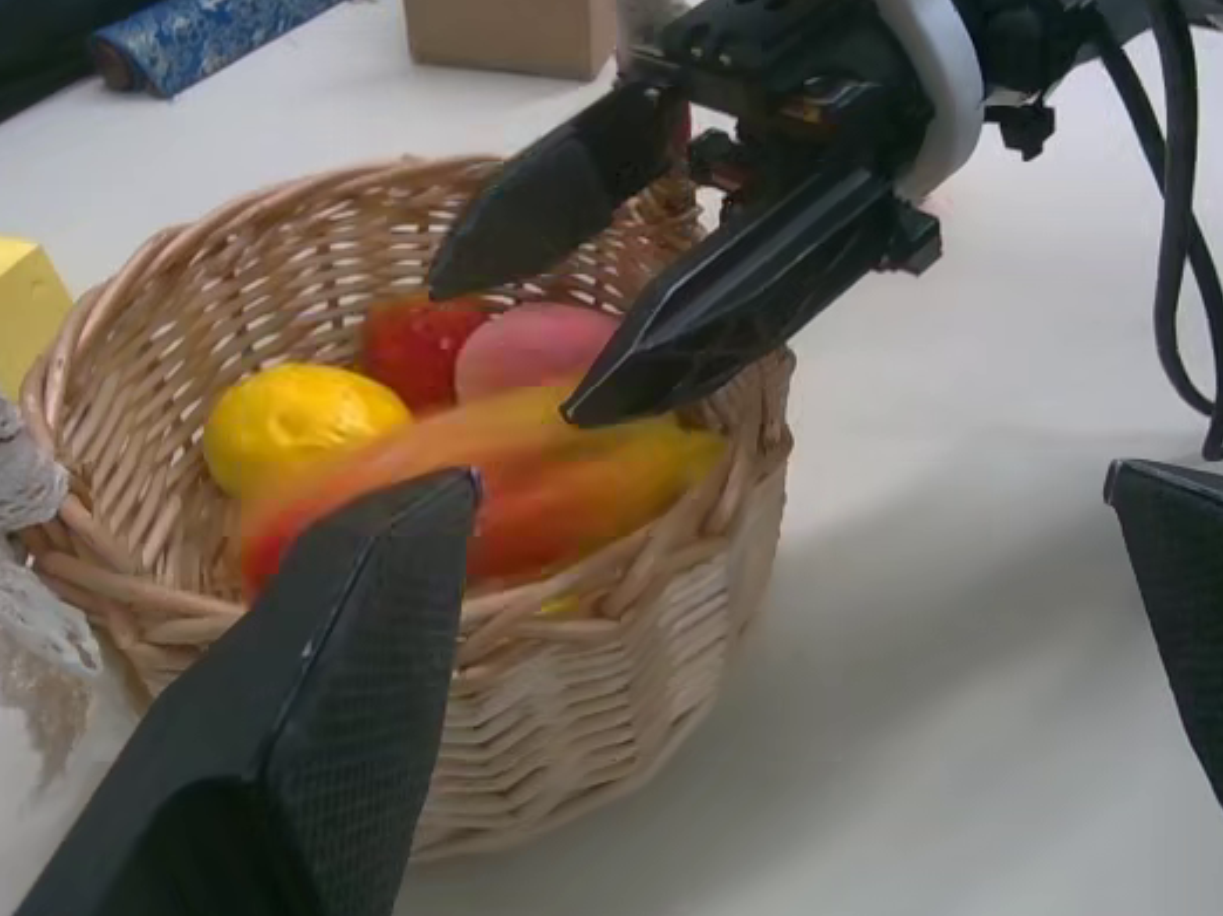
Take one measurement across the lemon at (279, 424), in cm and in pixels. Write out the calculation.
Actual size ≈ 5.3 cm
Opposite edges: (207, 462), (369, 378)
Apparent size = sqrt((369 - 207)^2 + (462 - 378)^2) = 182 px
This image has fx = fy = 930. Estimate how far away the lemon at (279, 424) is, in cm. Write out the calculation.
Distance from the camera = focal length * actual size / apparent size = 930 * 5.3 / 182 = 27.1 cm
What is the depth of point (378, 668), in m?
0.072
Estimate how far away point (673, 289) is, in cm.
16.4
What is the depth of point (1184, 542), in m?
0.088
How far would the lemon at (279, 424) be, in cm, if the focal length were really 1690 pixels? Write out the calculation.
Distance from the camera = focal length * actual size / apparent size = 1690 * 5.3 / 182 = 49.2 cm
